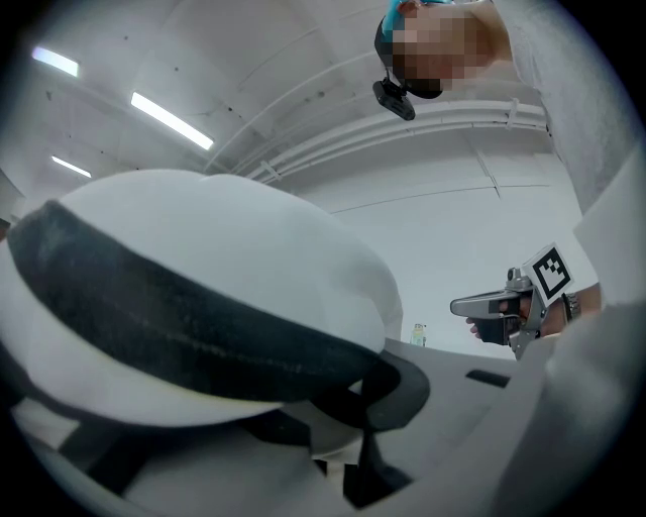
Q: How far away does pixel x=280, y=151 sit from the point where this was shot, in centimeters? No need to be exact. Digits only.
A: 230
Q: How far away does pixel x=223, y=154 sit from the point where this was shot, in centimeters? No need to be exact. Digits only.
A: 225
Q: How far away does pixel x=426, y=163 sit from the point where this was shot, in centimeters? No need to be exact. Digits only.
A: 137
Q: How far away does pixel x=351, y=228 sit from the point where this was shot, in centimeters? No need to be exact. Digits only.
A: 163
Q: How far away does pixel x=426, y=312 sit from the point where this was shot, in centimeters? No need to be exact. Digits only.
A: 110
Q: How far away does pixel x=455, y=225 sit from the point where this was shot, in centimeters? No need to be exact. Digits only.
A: 112
